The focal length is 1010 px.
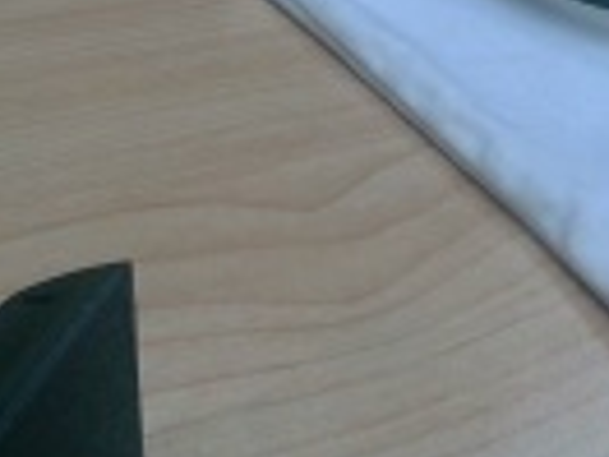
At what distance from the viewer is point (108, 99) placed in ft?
0.70

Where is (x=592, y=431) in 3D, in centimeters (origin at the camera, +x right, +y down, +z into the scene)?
(4.4, 3.1, 15.0)

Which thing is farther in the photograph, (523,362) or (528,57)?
(528,57)

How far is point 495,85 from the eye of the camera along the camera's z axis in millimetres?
214

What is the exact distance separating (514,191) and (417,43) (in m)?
0.05

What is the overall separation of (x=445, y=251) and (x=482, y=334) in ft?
0.07

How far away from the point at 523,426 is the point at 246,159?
3.13 inches

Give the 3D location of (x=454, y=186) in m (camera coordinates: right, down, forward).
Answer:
(0.030, -0.008, 0.195)

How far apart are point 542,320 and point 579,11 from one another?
94 mm

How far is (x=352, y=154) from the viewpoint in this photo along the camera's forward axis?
20.2 centimetres

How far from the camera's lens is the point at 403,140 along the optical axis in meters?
0.21

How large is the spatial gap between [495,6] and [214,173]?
3.39 inches

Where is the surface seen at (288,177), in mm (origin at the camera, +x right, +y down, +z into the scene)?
(-3, -10, 195)

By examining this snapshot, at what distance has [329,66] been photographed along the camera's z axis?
0.23 meters

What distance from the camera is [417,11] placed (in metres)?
0.23

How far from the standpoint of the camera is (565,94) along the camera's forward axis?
21.2 centimetres

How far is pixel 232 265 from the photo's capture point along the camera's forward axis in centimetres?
17.7

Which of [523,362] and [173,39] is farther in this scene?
[173,39]

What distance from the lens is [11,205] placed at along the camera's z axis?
0.618 feet

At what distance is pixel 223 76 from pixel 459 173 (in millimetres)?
58
